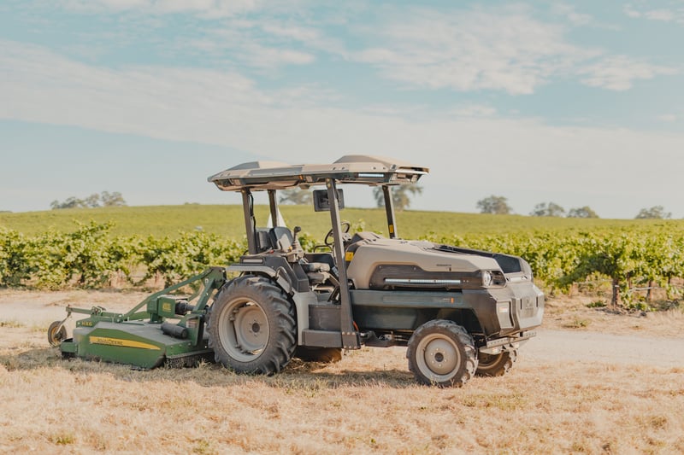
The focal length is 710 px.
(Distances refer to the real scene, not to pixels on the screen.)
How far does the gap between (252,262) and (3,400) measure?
3.14m

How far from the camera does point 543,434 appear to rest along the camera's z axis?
19.6 feet

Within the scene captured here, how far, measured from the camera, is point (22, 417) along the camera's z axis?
21.7 ft

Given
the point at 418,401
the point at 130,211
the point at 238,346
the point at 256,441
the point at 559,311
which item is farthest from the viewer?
the point at 130,211

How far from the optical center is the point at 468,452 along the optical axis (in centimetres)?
567

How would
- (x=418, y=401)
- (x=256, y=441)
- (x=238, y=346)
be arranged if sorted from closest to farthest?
(x=256, y=441) → (x=418, y=401) → (x=238, y=346)

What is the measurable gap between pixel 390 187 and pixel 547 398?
3498 millimetres

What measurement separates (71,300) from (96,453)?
46.2 feet

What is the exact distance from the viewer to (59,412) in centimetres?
677

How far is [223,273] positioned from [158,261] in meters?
11.5

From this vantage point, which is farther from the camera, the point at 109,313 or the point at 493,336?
the point at 109,313

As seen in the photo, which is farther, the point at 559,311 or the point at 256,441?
the point at 559,311

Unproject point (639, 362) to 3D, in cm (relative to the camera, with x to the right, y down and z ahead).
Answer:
(418, 190, 996)

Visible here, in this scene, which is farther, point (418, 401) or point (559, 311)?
point (559, 311)

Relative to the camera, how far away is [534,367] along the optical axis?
30.0ft

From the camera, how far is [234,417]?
6.57m

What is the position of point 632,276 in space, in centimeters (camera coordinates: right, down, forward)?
(683, 115, 1669)

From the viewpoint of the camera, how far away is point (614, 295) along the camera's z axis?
16484 mm

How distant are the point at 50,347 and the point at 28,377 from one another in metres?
2.52

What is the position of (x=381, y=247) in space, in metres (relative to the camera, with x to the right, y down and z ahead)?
(0.46, 0.24, 8.26)

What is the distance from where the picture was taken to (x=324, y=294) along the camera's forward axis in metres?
8.77

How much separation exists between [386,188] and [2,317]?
10238 millimetres

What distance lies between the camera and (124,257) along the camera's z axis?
21.2 meters
